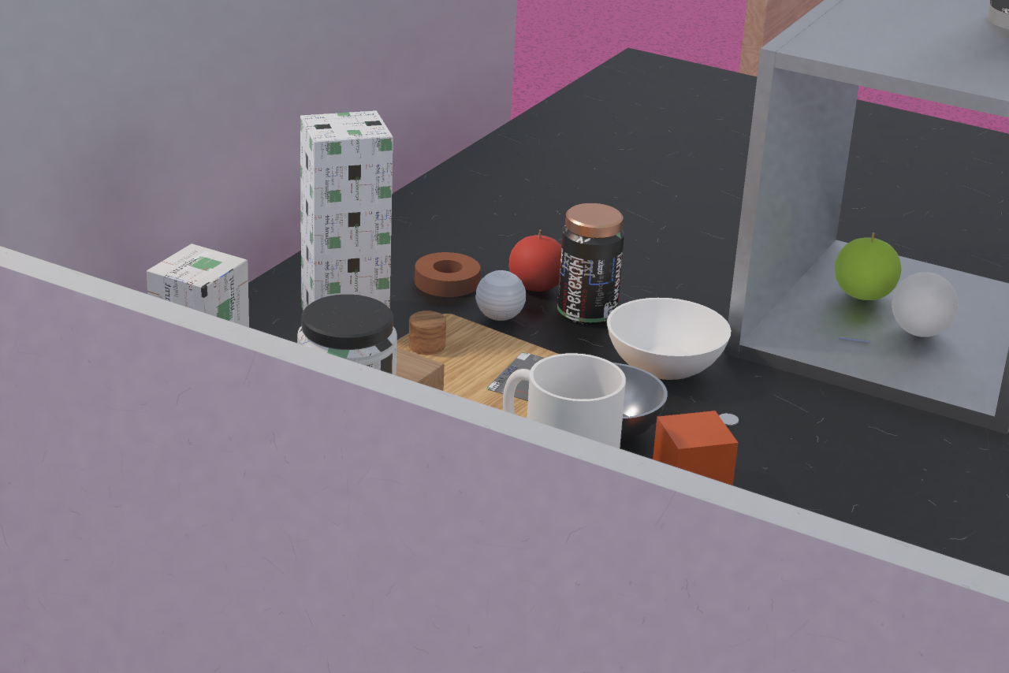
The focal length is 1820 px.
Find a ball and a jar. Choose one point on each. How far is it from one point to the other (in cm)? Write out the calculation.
Ball: at (500, 295), depth ≈ 187.4 cm
Jar: at (590, 263), depth ≈ 186.7 cm
Offset across the image ≈ 9.8 cm
Depth offset = 187.4 − 186.7 = 0.7 cm
Total distance = √(offset across the image² + depth offset²) = √(9.8² + 0.7²) = 9.8 cm
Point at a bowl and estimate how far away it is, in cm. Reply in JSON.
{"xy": [668, 336], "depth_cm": 186.6}
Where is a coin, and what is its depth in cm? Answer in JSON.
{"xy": [729, 419], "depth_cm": 174.6}
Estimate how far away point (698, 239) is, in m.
2.106
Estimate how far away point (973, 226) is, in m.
2.175
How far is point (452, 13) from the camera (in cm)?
259.3
